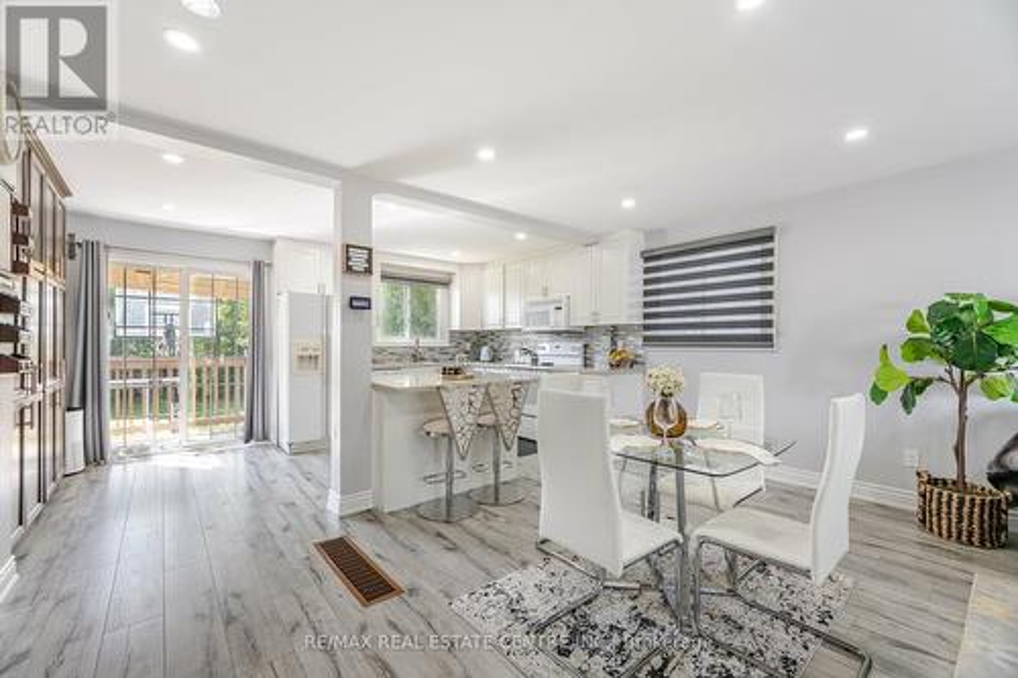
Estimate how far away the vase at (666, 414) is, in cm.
235.5
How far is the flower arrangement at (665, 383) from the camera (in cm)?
233.2
